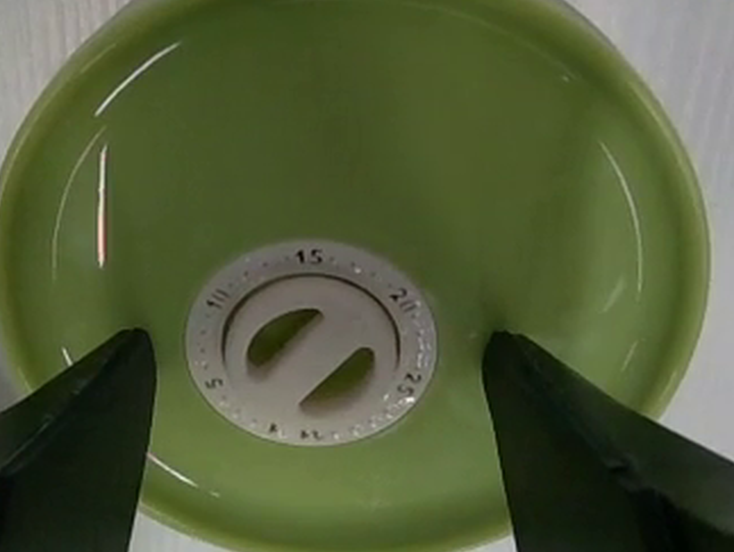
What's the distance to the surface at (605, 141) from the camera position? Tell me briefly.
=> Around 5.1 inches.
What's the distance to the surface at (30, 462) from the camera position? Tell me briefly.
=> Around 3.5 inches.
What's the distance to the surface at (373, 62) from the camera position? Tell me briefly.
=> Around 4.8 inches.
